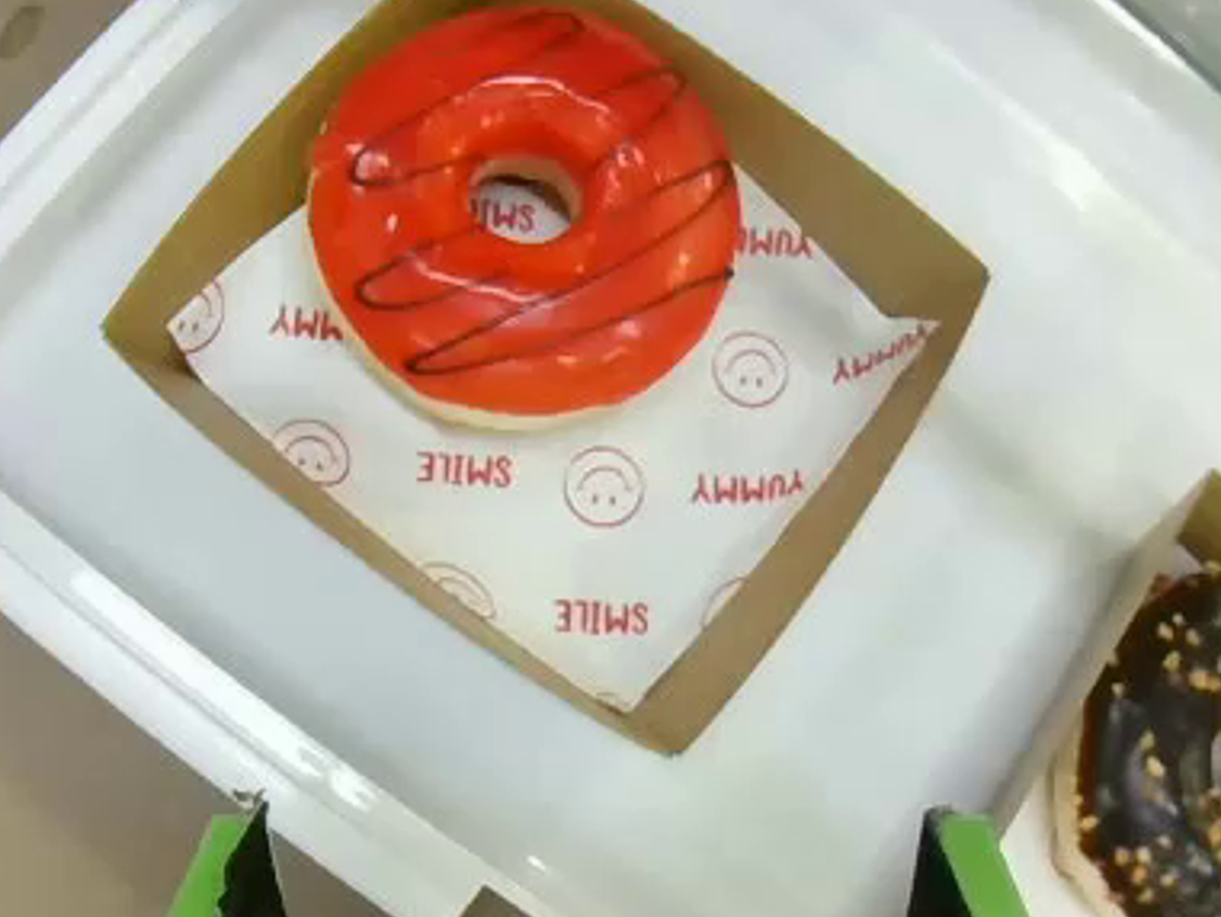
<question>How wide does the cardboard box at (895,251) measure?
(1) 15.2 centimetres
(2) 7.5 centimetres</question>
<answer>1</answer>
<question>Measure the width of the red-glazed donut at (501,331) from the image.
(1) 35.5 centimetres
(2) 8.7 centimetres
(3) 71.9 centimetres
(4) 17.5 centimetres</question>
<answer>2</answer>
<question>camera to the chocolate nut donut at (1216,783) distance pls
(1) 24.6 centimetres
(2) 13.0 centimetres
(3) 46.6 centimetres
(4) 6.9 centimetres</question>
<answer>1</answer>
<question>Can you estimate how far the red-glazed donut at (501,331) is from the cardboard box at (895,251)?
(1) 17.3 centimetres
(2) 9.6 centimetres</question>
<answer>2</answer>
